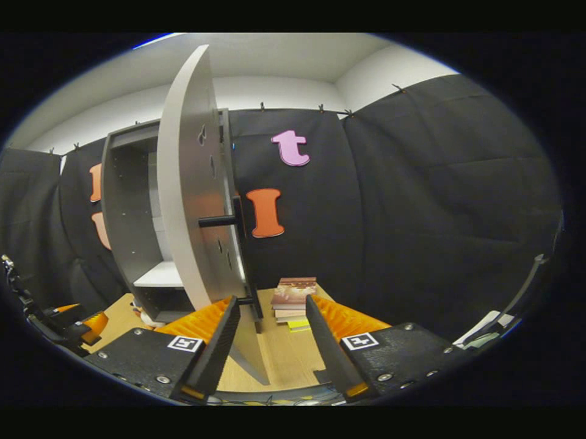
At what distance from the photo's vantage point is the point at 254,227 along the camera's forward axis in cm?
87.3

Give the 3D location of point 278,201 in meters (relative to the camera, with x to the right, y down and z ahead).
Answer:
(-0.065, -0.094, 0.886)

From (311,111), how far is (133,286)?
3.919 feet

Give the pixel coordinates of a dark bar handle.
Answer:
(229, 221)

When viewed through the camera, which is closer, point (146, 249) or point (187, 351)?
point (187, 351)

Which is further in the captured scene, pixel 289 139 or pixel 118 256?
pixel 289 139

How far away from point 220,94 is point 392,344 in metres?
1.673

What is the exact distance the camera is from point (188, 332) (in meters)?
0.078

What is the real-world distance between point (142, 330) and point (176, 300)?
0.803 metres

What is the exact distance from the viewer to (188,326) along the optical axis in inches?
3.32

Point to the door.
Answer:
(191,201)

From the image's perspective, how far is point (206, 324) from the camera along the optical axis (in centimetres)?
9.2

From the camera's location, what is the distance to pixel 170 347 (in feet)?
0.177

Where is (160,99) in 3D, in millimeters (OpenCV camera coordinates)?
(-896, -1005, 876)

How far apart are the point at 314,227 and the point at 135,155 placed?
0.852m

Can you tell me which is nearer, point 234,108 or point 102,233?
point 102,233

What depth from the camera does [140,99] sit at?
0.782 meters

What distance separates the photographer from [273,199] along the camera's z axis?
2.880ft

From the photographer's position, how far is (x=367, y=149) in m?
0.867
